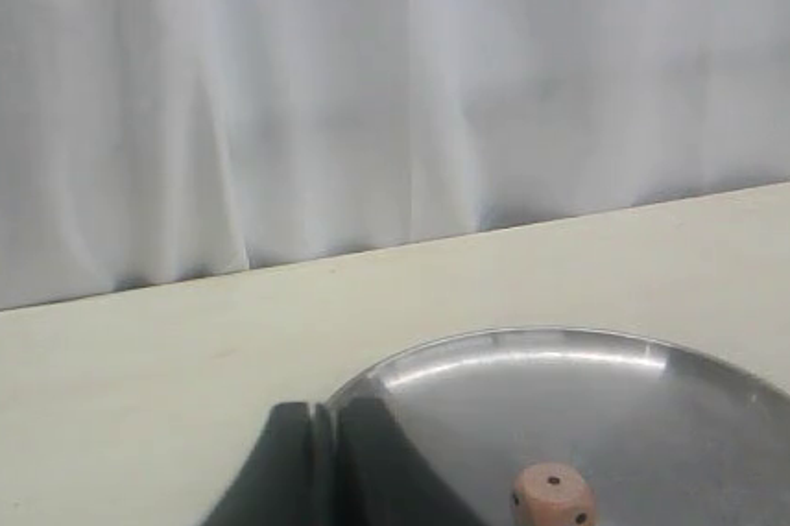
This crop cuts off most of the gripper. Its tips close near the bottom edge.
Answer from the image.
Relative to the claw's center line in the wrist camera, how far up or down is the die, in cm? 15.4 centimeters down
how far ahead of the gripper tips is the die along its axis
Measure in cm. approx. 21.6 centimeters
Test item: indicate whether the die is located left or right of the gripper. right
